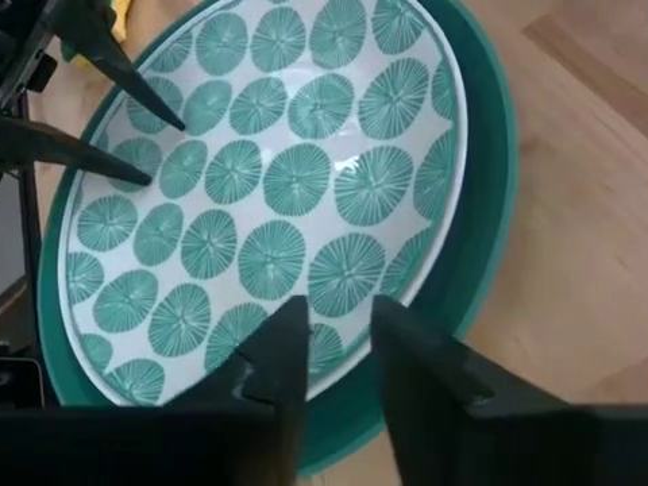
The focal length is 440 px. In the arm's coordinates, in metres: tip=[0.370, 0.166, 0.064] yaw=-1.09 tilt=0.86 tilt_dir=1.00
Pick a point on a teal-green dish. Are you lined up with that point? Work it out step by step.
Teal-green dish: pixel (346, 420)
Going straight down, the gripper lands at: (443, 350)
Offset right in the image ≈ -0.022 m
Offset up in the image ≈ -0.026 m
Image right, in the arm's axes = (cos(yaw), sin(yaw)) = (cos(-1.09), sin(-1.09)) = (0.462, -0.887)
Image up, in the arm's axes = (-sin(yaw), cos(yaw)) = (0.887, 0.462)
Move = offset right · image right + offset up · image up = -0.022 · (0.462, -0.887) + (-0.026) · (0.887, 0.462) = (-0.033, 0.008) m
Goal = tip + move = (0.370, 0.166) + (-0.033, 0.008) = (0.337, 0.174) m
Length of the move = √((-0.033)² + 0.008²) = 0.034 m
Lined up (within 0.02 m)? 0.034 ≥ 0.02, so no
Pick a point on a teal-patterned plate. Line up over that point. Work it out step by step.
Teal-patterned plate: pixel (297, 201)
Going straight down, the gripper lands at: (443, 350)
Offset right in the image ≈ -0.054 m
Offset up in the image ≈ 0.068 m
Image right, in the arm's axes = (cos(yaw), sin(yaw)) = (cos(-1.09), sin(-1.09)) = (0.462, -0.887)
Image up, in the arm's axes = (-sin(yaw), cos(yaw)) = (0.887, 0.462)
Move = offset right · image right + offset up · image up = -0.054 · (0.462, -0.887) + 0.068 · (0.887, 0.462) = (0.035, 0.079) m
Goal = tip + move = (0.370, 0.166) + (0.035, 0.079) = (0.405, 0.245) m
Length of the move = √(0.035² + 0.079²) = 0.086 m
Already lined up (within 0.02 m)? 0.086 ≥ 0.02, so no
